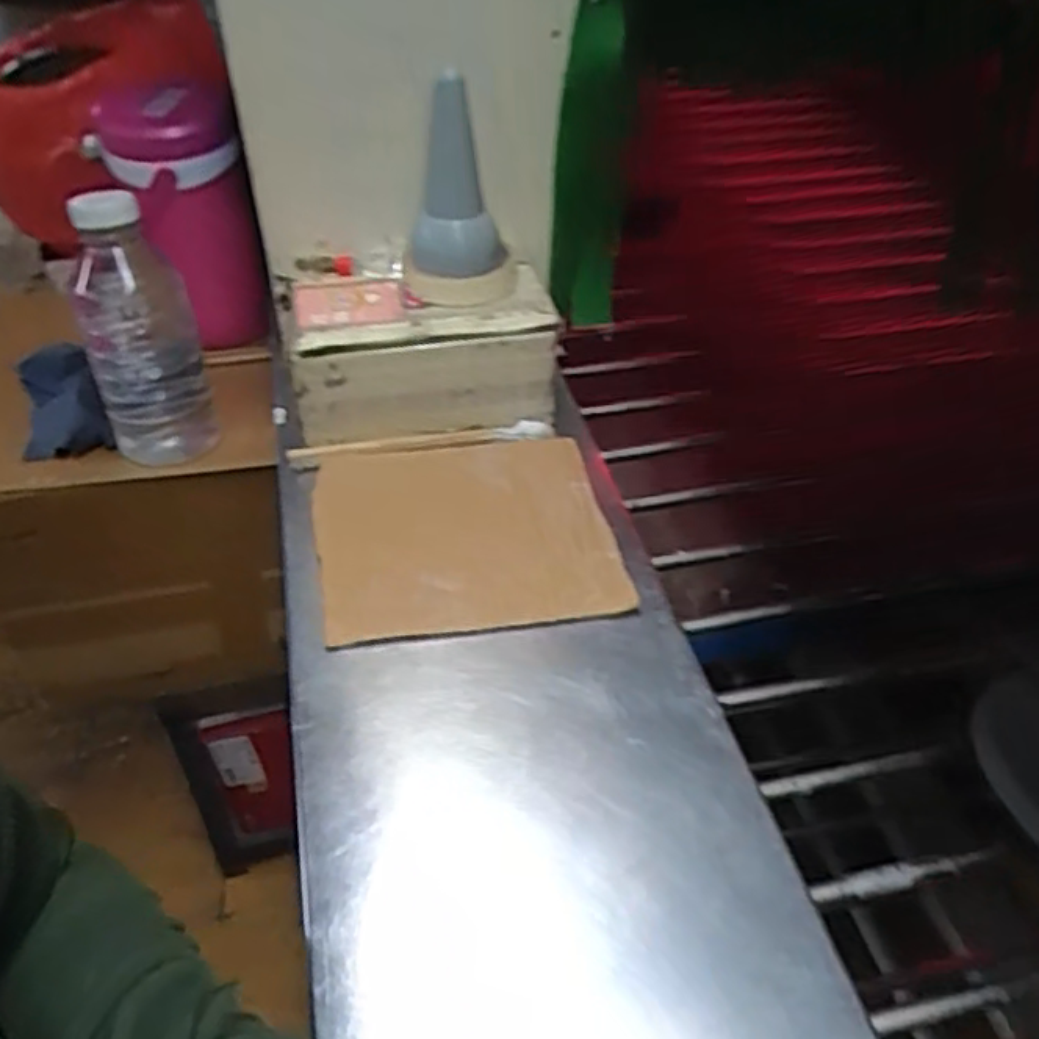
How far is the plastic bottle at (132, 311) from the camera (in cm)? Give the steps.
Edges: (99, 190), (177, 463)
Physical span ~ 24.6 cm
Span in the image = sqrt((177 - 99)**2 + (463 - 190)**2) = 284 px
Focal length ~ 910 px
Distance = focal length * physical span / span in the image = 910 * 24.6 / 284 = 78.8 cm
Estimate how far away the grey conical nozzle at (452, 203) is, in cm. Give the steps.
Edges: (437, 79), (497, 301)
Physical span ~ 16.3 cm
Span in the image = sqrt((497 - 437)**2 + (301 - 79)**2) = 230 px
Distance = focal length * physical span / span in the image = 910 * 16.3 / 230 = 64.5 cm
